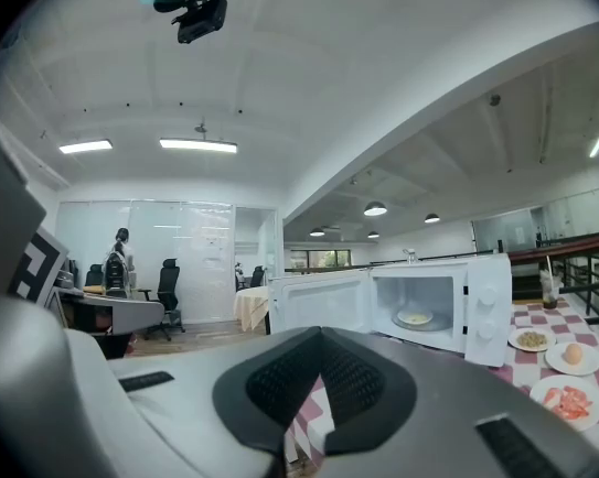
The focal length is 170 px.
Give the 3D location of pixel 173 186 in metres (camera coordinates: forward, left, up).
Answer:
(2.930, 2.543, 1.051)

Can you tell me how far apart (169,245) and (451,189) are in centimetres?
660.2

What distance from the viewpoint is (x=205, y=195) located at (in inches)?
125.16

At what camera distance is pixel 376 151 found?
4.804 ft

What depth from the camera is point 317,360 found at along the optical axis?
93 millimetres

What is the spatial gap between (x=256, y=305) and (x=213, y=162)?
307.9 centimetres

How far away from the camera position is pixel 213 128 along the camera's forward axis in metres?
2.442

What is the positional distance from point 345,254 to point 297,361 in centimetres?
473.2

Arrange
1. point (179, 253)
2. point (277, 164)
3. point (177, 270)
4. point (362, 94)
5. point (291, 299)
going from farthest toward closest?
1. point (277, 164)
2. point (179, 253)
3. point (177, 270)
4. point (362, 94)
5. point (291, 299)

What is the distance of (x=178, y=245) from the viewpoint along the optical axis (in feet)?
9.780

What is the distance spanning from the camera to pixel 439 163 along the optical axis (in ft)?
8.457

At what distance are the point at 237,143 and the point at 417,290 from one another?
3445mm

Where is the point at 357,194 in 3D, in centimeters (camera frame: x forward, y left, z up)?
(386.4, -141.8, 110.9)

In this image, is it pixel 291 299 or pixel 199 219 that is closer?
pixel 291 299

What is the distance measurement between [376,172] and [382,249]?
90.00 inches

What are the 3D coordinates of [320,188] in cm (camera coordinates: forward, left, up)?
(234.8, -29.5, 72.9)

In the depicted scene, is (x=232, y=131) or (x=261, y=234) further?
(x=261, y=234)

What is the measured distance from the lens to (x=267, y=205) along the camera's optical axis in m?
3.604

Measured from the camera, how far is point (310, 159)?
8.497 ft

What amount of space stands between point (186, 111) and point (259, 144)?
1381mm

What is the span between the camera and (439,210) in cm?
351.7

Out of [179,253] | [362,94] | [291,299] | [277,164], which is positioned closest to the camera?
[291,299]

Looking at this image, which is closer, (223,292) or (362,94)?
(362,94)
